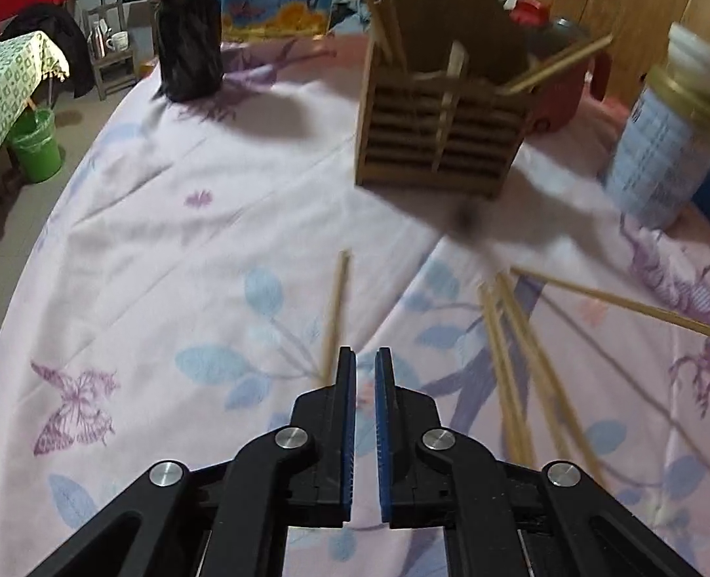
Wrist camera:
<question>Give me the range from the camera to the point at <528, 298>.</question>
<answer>Approx. 30.3 cm.</answer>
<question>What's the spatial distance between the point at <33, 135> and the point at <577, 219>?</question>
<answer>Approx. 178.1 cm.</answer>
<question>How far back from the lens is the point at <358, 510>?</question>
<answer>Approx. 19.9 cm.</answer>
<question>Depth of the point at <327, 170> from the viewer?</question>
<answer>Approx. 36.5 cm.</answer>
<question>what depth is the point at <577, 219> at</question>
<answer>Approx. 37.4 cm.</answer>
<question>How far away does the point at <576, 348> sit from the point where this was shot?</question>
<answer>Approx. 27.9 cm.</answer>
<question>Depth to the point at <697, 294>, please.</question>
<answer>Approx. 32.4 cm.</answer>
